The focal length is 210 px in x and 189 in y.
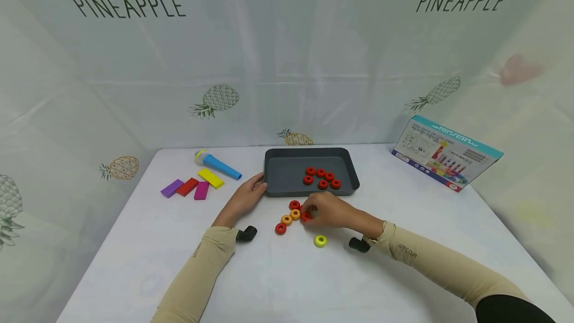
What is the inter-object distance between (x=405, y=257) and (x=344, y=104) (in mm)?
433

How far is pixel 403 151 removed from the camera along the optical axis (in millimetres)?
681

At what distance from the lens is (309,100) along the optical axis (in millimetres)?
576

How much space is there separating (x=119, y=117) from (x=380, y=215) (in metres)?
0.79

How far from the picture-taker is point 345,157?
67.1 centimetres

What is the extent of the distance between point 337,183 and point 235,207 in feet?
0.96

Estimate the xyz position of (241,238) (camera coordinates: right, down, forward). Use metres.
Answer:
(-0.104, 0.193, 0.481)

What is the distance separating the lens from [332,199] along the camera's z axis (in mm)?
463

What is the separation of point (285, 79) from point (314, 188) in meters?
0.34

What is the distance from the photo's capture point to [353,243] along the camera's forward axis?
45.7cm

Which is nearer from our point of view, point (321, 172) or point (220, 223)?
point (220, 223)

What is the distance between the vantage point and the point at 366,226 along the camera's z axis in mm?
409

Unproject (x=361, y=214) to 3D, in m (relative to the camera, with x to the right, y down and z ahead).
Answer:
(0.151, 0.120, 0.427)

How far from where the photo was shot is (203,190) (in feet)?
1.98

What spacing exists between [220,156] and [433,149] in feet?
2.20

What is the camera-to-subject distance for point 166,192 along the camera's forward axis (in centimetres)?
60.1

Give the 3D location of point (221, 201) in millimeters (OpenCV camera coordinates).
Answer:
(-183, 126, 592)

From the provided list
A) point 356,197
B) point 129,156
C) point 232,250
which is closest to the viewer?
point 232,250

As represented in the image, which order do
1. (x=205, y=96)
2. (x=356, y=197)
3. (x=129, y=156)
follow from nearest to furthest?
(x=205, y=96) → (x=356, y=197) → (x=129, y=156)

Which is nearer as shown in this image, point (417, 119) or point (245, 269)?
point (245, 269)

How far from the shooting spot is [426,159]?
633mm

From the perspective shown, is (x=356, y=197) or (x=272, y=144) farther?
(x=272, y=144)

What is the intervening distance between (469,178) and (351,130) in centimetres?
34.4
